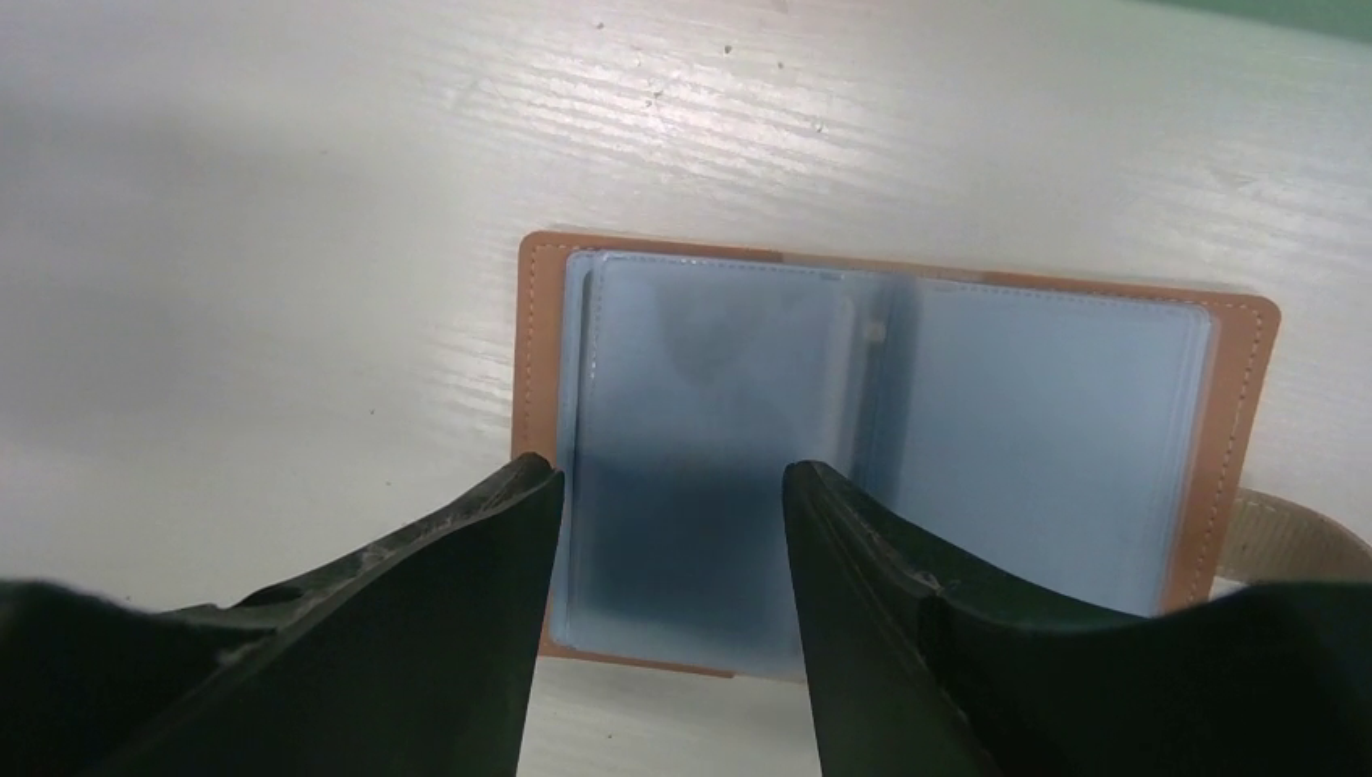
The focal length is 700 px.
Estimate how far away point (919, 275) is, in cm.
15.3
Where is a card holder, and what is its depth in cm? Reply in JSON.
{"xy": [997, 400], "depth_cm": 15.1}
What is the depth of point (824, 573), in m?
0.112
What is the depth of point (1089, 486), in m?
0.152
